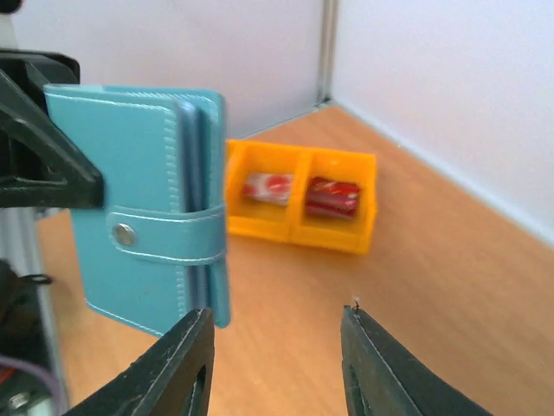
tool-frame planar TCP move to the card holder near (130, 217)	Left: 5.9 cm and up: 0.8 cm
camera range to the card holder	13.7 cm
